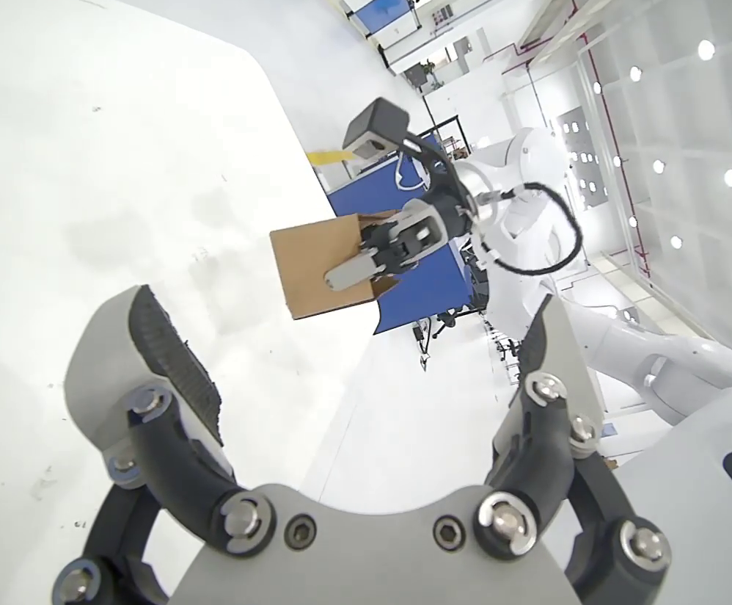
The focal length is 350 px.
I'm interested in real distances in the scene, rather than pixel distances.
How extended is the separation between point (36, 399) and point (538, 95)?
7770mm

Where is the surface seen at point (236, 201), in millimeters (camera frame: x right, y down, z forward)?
(-178, -138, 478)

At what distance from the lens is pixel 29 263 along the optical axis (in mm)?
240

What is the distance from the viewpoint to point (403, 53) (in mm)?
5514

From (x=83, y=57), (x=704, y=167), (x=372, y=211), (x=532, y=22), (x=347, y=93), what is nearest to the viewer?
(x=83, y=57)

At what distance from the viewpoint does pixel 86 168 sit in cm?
29.9

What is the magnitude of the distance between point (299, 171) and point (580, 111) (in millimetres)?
7356

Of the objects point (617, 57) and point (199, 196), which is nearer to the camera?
point (199, 196)

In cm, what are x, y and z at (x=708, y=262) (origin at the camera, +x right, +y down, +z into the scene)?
(510.8, -58.9, 483.7)

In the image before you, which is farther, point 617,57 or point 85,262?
point 617,57

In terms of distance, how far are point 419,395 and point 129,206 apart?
278.1 centimetres

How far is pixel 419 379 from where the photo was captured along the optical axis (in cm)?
300.4

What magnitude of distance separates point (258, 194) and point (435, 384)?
9.947 feet

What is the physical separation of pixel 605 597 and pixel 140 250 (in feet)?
1.248

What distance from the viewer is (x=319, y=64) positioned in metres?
3.314

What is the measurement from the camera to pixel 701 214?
465.7cm

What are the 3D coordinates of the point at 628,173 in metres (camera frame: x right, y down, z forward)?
(4.728, -2.317, 5.949)

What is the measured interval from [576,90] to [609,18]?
1.221 metres

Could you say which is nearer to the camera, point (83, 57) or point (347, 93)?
point (83, 57)

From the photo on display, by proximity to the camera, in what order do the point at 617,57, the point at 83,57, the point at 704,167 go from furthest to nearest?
the point at 617,57, the point at 704,167, the point at 83,57

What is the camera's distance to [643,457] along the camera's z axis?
1.272ft

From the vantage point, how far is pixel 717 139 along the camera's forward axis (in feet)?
12.765

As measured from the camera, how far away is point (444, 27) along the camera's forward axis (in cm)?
508.2
